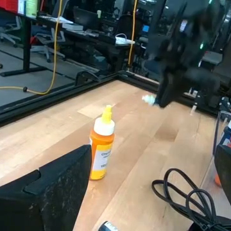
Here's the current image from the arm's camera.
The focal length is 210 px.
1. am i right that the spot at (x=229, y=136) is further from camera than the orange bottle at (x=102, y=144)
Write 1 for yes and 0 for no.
1
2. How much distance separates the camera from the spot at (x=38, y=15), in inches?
~87.4 in
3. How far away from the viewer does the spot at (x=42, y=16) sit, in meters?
~2.187 m
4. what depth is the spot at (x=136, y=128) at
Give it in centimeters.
~51.2 cm
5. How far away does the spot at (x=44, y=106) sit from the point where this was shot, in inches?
~19.1 in
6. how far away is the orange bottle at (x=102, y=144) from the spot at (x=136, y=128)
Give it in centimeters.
~22.7 cm
